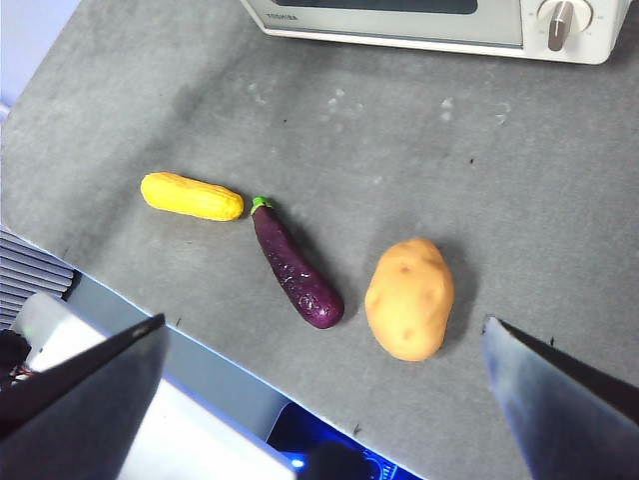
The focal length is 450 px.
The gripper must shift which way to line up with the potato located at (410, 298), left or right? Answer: Right
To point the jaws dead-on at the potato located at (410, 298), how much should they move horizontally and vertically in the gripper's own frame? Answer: Right: 60 mm / down: 84 mm
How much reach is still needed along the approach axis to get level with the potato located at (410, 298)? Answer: Roughly 170 mm
